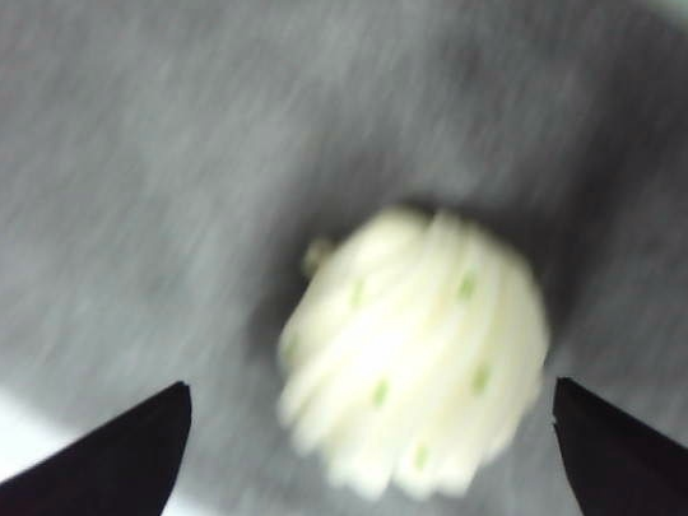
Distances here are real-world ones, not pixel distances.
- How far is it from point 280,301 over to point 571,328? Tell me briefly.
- About 6.8 cm, straight-line.
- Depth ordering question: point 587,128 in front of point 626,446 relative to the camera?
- no
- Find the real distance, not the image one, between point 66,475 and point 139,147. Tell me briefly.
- Close to 7.6 cm.
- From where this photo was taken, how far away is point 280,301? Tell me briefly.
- Roughly 13.8 cm from the viewpoint.
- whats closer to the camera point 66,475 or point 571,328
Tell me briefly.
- Point 66,475 is nearer.
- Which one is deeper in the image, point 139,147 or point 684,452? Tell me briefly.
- Point 139,147.
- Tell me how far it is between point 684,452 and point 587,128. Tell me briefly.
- Looks like 6.8 cm.
